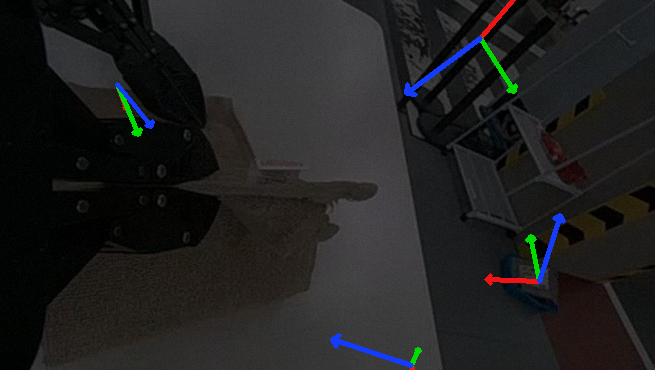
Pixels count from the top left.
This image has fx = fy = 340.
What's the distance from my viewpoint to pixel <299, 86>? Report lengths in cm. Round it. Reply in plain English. The camera is 49 centimetres from pixel <299, 86>.
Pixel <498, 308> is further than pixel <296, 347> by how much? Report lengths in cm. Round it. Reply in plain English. Looks like 136 centimetres.
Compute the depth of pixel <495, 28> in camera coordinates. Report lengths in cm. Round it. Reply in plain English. About 203 centimetres.
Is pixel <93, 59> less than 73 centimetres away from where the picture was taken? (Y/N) Y.
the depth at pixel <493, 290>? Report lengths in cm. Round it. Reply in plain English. Roughly 170 centimetres.
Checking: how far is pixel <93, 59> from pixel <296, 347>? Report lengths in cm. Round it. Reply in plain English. Looks like 35 centimetres.
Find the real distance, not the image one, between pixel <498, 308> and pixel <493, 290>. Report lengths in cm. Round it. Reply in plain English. It comes to 9 centimetres.
